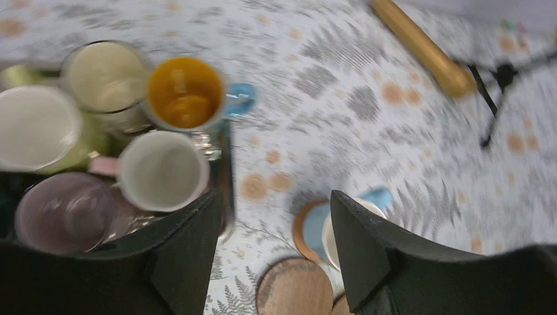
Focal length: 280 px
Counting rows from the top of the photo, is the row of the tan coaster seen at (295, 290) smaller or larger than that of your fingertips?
The row number is larger for the tan coaster seen at (295, 290).
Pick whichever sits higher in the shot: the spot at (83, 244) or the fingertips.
The fingertips are higher in the shot.
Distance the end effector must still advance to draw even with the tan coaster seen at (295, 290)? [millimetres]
The tan coaster seen at (295, 290) is 31mm ahead.
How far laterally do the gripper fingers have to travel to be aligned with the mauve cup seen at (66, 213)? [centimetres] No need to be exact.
Roughly 26cm left.
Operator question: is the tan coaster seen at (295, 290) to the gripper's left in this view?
no
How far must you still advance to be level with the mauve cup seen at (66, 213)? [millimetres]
The mauve cup seen at (66, 213) is 89mm ahead.
